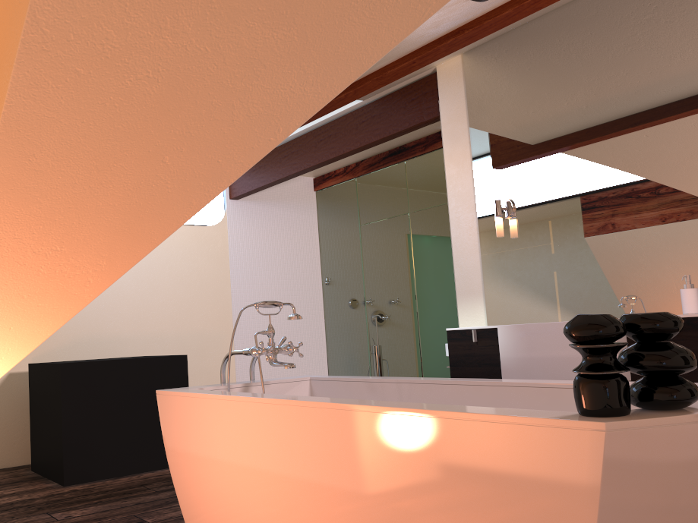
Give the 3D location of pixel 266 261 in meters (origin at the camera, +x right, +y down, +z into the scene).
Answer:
(-0.81, 0.00, 6.58)

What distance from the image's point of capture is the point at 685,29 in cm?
315

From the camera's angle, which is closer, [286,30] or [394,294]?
[286,30]

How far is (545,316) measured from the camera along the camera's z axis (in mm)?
3635

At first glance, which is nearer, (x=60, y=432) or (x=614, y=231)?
(x=614, y=231)

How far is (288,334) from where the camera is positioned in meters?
6.63

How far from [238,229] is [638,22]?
4051 mm

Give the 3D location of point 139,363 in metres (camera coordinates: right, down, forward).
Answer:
(-1.42, 0.69, 4.52)

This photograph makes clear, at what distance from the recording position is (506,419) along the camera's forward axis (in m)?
1.43

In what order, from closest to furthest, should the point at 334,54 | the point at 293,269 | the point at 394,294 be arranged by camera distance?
the point at 334,54, the point at 394,294, the point at 293,269

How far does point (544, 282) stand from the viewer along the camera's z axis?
365 cm

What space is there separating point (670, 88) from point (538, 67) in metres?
0.78

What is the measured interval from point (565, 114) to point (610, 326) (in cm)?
252

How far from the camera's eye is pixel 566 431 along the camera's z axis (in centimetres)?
132

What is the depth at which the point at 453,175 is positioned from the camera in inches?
166

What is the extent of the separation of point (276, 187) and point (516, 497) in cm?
563

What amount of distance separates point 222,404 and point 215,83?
4.45 feet

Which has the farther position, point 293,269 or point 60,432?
point 293,269

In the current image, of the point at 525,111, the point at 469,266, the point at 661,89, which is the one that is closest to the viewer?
the point at 661,89

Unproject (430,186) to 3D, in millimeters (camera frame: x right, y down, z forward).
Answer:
(695, -642, 5811)

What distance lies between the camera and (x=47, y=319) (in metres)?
1.84

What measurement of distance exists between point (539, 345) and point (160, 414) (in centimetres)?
174

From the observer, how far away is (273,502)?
217cm
